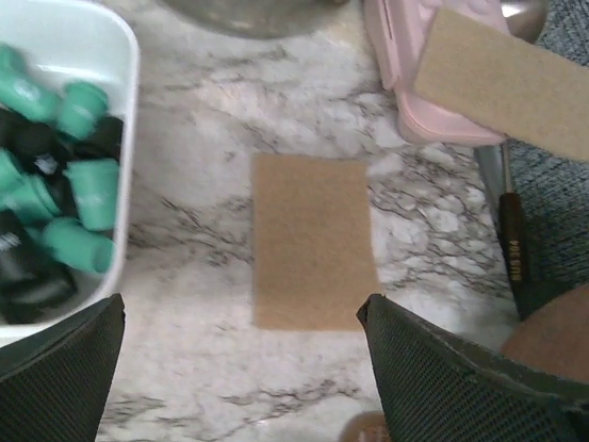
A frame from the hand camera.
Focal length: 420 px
<question>Set the gripper width for the brown card seen at (315, 268): how wide is it, in cm? Just the number.</question>
<answer>9.6</answer>
<question>Work out how far the brown card seen at (315, 268) is from the camera's viewpoint. Give it in cm. Just the number.</question>
<answer>32.7</answer>
